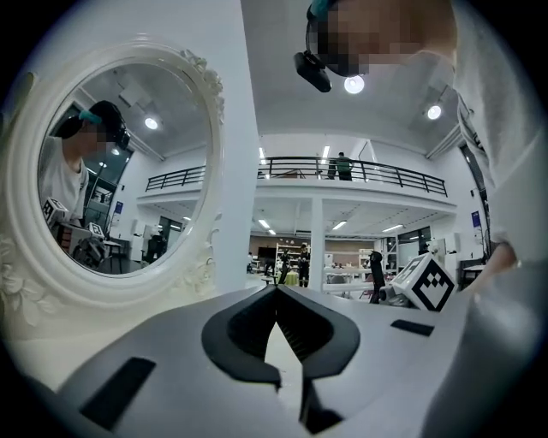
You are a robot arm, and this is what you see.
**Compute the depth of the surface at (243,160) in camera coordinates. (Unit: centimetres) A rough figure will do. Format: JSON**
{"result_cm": 74}

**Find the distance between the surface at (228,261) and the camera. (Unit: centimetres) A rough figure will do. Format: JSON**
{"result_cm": 59}

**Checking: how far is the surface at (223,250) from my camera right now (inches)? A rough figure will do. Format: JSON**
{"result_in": 21}

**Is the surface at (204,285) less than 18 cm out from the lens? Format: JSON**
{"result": false}

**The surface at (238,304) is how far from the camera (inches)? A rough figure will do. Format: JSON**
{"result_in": 3}

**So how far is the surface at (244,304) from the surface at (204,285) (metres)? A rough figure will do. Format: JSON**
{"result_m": 0.41}

